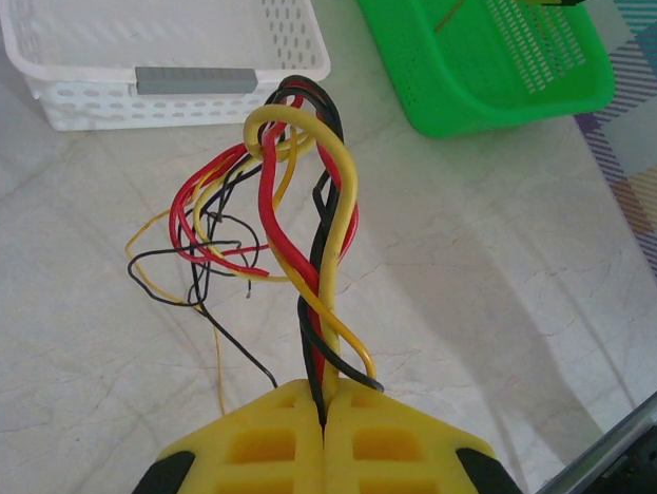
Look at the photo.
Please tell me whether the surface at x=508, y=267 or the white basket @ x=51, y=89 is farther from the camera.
the surface at x=508, y=267

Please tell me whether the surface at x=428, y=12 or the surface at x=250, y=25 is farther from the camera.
the surface at x=428, y=12

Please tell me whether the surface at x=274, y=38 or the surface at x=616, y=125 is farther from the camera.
the surface at x=616, y=125

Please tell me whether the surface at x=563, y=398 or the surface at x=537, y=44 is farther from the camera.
the surface at x=537, y=44

